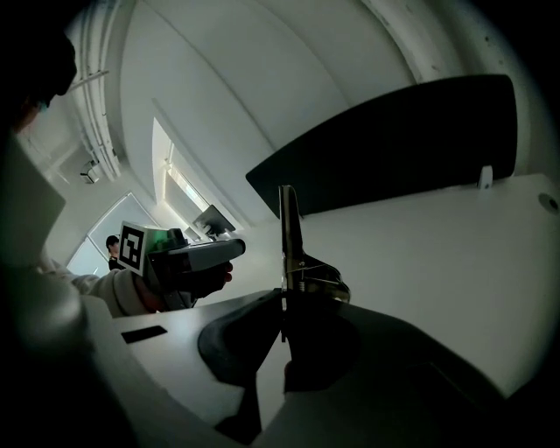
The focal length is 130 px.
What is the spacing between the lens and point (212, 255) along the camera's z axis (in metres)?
0.16

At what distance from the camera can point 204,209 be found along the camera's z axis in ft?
4.72

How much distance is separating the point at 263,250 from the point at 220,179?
1.649 ft

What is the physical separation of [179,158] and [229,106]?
1001 millimetres

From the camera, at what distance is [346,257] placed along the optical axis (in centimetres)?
27.2

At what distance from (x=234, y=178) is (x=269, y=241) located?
38.3 centimetres

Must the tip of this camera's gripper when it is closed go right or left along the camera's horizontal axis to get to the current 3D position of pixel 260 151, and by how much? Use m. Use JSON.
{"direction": "left", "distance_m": 0.081}

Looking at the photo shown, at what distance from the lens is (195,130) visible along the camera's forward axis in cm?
53.3

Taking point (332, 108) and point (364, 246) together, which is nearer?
point (364, 246)

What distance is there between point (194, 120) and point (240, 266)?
0.74m

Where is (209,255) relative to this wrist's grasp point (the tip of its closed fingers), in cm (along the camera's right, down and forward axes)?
(-9.0, -0.8, 5.6)

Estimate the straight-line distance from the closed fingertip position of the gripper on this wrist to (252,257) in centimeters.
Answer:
43.4

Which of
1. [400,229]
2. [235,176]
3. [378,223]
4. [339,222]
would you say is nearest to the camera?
[400,229]

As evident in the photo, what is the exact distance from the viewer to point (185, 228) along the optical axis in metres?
2.23

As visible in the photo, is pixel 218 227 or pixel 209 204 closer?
pixel 218 227

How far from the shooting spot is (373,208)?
0.32m

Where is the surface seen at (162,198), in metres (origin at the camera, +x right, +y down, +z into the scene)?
(-2.118, -0.421, 1.845)

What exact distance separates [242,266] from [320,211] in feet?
1.21

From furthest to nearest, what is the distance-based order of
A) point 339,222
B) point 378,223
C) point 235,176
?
1. point 235,176
2. point 339,222
3. point 378,223

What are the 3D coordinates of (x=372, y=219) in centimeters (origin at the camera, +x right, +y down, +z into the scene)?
(23.2, -0.7, 30.0)

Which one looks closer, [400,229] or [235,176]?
[400,229]

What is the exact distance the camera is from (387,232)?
0.814ft

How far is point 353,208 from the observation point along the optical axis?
1.216ft

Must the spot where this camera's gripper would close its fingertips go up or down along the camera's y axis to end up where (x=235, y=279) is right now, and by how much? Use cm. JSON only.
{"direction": "down", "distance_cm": 16.5}

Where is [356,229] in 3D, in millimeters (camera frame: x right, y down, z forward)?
(191, 20, 310)

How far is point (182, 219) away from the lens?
216.0cm

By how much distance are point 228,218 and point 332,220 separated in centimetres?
74.3
